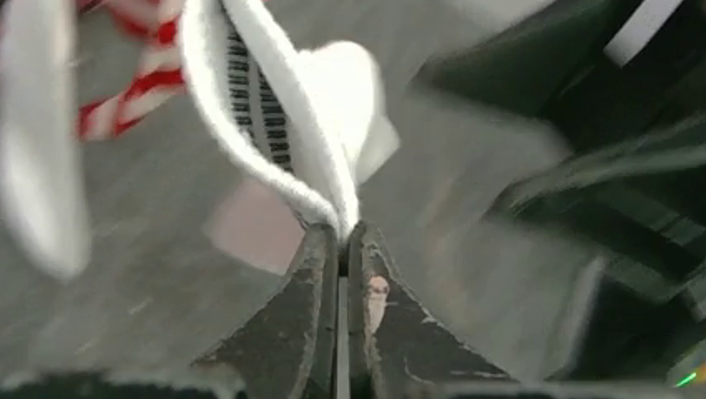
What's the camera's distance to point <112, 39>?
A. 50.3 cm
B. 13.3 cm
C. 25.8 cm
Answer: A.
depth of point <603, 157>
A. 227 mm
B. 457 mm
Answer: A.
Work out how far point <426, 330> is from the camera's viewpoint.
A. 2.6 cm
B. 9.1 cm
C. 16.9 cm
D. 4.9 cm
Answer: B.
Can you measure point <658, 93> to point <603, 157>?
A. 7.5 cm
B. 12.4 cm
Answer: A.
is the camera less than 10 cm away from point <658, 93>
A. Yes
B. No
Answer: B.
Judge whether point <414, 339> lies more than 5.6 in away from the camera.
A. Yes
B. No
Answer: B.
